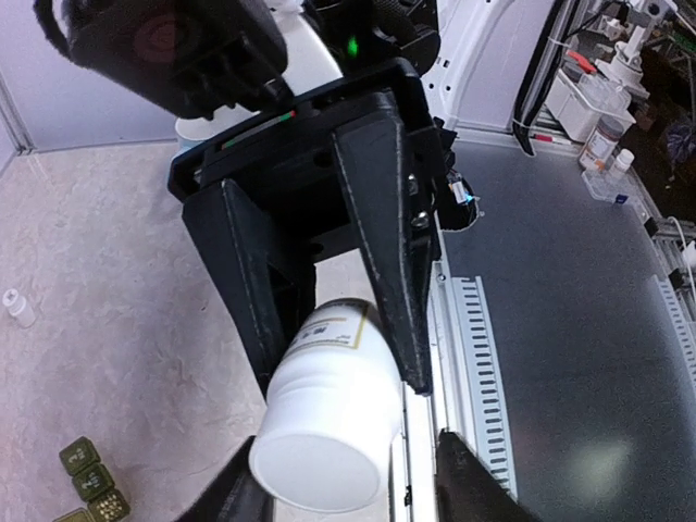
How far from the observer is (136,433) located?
32.3cm

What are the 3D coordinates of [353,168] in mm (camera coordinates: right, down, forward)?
(1, -26, 104)

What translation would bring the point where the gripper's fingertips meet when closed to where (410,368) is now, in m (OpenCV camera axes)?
(0.014, -0.024, 0.000)

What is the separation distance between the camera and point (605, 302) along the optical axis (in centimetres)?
45.7

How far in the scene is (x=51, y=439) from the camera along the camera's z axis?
29.9 centimetres

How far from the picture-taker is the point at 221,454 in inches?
12.79

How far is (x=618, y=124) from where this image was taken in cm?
55.1

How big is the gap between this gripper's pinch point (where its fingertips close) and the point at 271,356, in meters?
0.035

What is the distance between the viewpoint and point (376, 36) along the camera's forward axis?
17.2 centimetres

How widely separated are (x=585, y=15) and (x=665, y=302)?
471mm

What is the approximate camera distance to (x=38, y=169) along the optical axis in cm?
52.7

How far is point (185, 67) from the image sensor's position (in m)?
0.074

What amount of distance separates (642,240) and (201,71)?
0.715 m

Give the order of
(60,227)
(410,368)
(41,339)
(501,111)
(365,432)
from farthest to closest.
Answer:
(501,111), (60,227), (41,339), (410,368), (365,432)

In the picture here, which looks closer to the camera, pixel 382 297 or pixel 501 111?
pixel 382 297

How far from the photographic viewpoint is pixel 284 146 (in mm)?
115

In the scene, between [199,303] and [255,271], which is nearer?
[255,271]

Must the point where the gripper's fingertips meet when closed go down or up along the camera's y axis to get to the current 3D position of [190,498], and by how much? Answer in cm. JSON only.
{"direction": "down", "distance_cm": 17.3}

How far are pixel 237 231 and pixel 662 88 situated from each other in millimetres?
4094

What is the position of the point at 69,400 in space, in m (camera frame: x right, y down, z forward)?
(-0.311, 0.154, 0.328)

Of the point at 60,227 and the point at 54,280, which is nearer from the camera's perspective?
the point at 54,280

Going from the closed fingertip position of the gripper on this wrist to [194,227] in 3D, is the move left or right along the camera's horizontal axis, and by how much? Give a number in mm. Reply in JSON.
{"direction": "left", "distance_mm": 51}

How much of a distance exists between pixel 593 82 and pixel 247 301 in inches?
30.94

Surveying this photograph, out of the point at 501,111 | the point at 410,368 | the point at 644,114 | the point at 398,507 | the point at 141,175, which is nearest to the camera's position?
the point at 410,368

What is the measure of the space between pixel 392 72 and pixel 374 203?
0.051 metres

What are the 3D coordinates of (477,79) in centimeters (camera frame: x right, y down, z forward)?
(22.0, -31.1, 58.4)

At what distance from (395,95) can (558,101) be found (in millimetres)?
765
